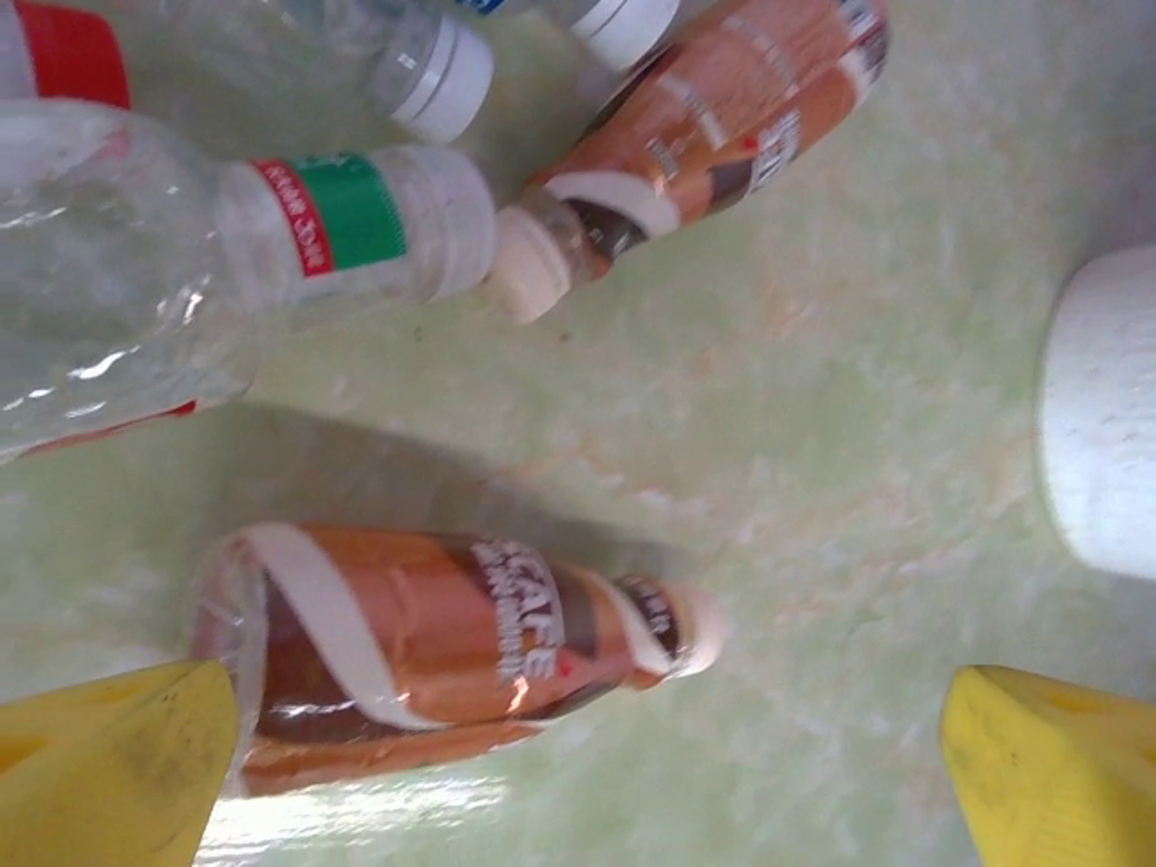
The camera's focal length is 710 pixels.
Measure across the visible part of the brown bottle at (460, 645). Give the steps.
Actual size ≈ 5.2 cm
Edges: (440, 534), (479, 751)
Size in the image = √((479 − 440)² + (751 − 534)²) = 220 px
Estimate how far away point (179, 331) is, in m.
0.13
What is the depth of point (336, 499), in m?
0.20
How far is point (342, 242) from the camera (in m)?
0.16
